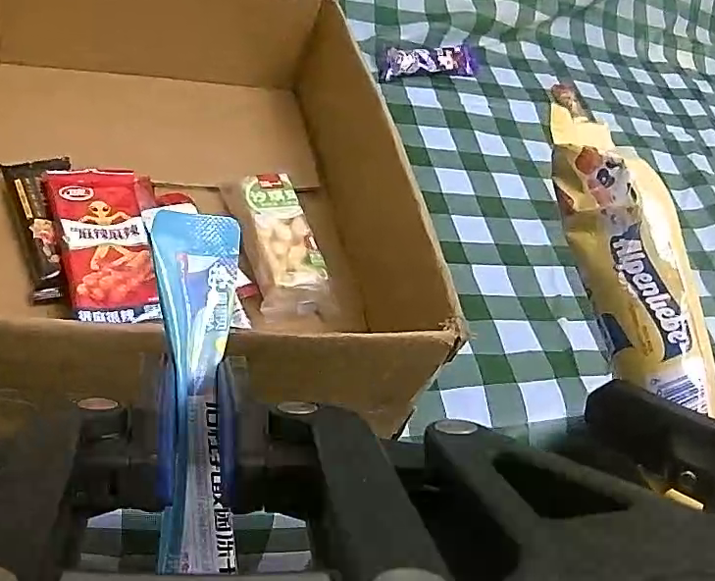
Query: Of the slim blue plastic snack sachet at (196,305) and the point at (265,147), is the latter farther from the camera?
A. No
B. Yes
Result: B
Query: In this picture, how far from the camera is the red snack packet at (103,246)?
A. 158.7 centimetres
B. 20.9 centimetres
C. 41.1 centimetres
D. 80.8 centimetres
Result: C
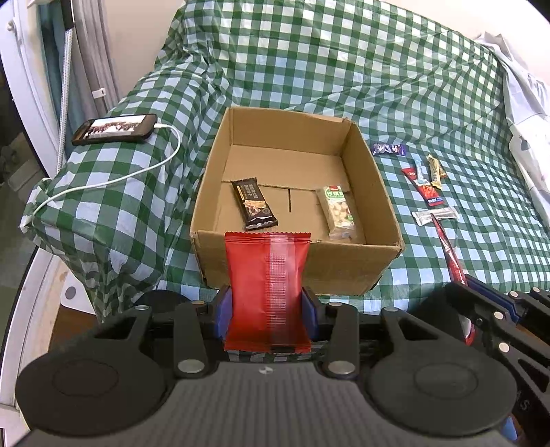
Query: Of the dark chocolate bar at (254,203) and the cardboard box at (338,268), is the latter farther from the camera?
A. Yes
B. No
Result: B
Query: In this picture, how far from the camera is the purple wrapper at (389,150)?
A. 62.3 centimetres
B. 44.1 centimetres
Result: A
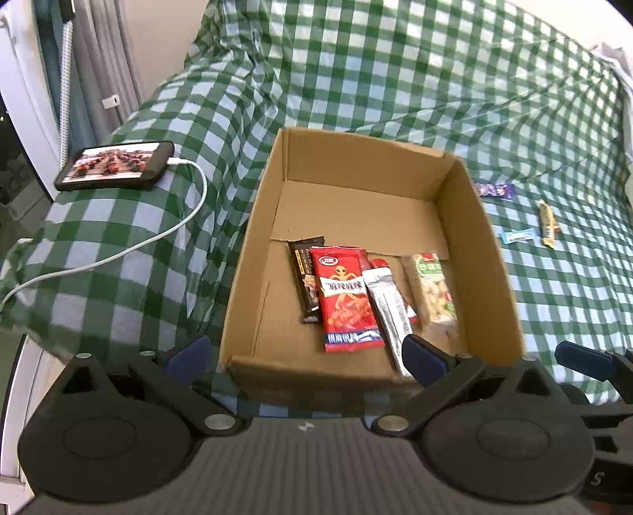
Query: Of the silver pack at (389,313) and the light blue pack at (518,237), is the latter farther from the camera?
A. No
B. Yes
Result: B
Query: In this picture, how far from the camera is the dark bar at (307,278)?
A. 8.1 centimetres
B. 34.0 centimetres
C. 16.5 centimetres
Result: B
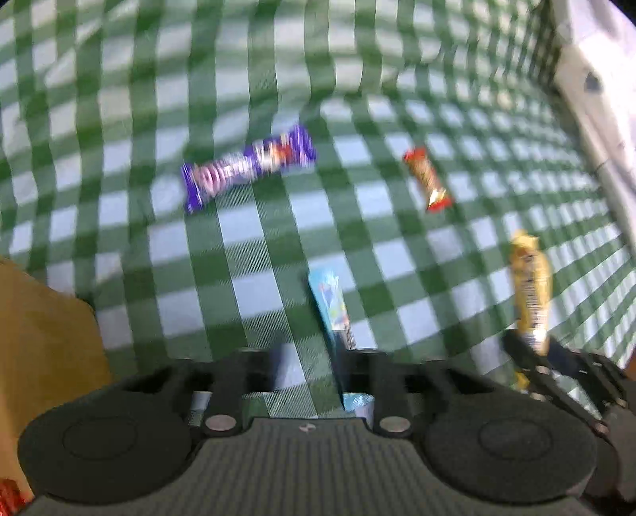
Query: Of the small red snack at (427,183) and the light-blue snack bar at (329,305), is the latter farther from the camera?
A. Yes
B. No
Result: B
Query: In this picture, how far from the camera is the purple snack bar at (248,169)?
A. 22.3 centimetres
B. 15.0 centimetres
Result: A
